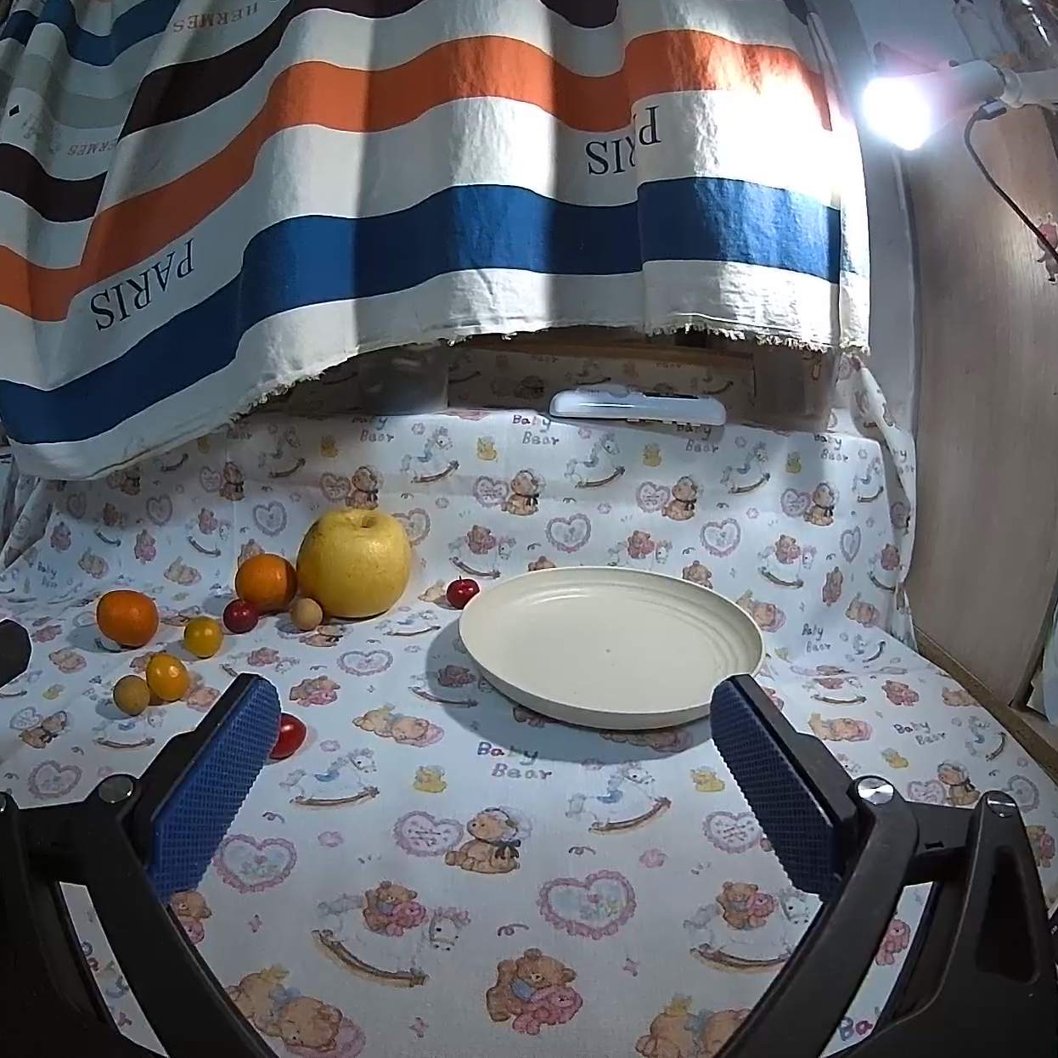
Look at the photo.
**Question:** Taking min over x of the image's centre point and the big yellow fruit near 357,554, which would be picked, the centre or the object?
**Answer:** The object

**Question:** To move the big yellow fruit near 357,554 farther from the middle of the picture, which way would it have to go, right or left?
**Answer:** Left

